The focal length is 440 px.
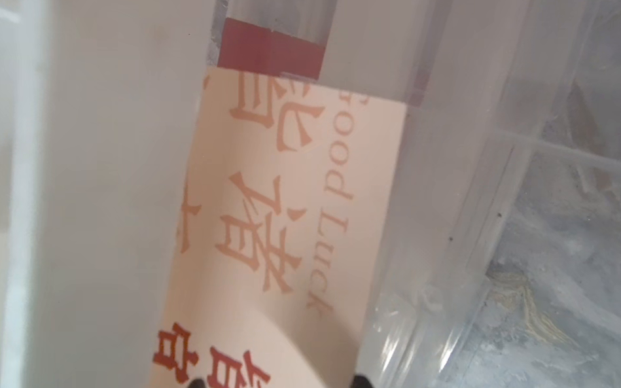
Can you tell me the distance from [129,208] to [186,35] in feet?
0.096

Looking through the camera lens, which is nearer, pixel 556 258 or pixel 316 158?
pixel 316 158

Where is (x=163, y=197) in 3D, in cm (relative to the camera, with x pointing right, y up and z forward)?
(-2.7, 0.0, 7.7)

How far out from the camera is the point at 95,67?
0.202ft

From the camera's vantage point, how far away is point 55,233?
0.067 meters

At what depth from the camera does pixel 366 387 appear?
9.3cm

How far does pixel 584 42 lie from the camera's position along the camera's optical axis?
0.677 feet

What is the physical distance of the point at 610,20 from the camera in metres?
0.199

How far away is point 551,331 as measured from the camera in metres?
0.231

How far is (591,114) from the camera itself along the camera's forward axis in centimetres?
20.8

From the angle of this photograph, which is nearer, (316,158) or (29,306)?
(29,306)

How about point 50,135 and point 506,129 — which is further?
point 506,129

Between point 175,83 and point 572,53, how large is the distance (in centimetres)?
20.6

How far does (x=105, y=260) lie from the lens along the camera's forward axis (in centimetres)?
7.5

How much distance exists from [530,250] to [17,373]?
0.225 meters

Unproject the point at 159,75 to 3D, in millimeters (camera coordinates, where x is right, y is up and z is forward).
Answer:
(-25, 18, 69)

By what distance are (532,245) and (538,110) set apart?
6.3cm
